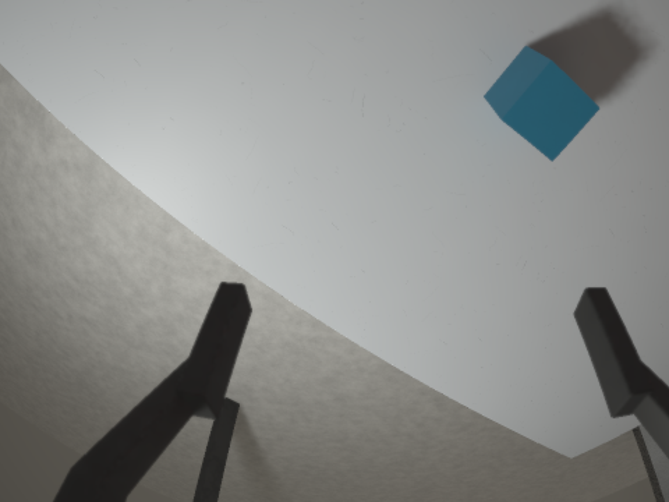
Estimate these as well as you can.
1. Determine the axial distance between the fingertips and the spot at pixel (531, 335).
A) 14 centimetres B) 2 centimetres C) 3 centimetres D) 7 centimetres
A
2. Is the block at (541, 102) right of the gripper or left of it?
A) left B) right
B
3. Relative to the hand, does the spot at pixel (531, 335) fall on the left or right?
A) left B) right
B
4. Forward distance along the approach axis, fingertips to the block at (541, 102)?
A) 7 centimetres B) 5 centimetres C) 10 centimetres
C
